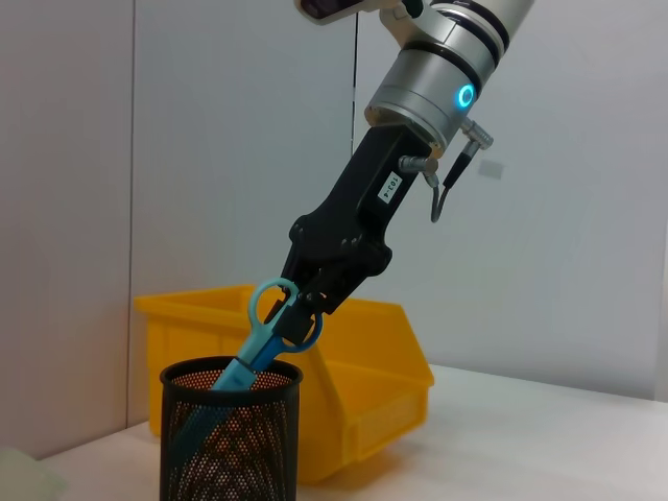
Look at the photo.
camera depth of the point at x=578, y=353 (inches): 31.0
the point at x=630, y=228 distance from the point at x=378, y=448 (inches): 18.2
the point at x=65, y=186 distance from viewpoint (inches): 19.9
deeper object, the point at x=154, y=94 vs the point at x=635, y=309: point at x=635, y=309
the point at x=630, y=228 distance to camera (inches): 29.7
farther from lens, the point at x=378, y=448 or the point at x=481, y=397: point at x=481, y=397
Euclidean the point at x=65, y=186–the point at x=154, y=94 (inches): 5.1
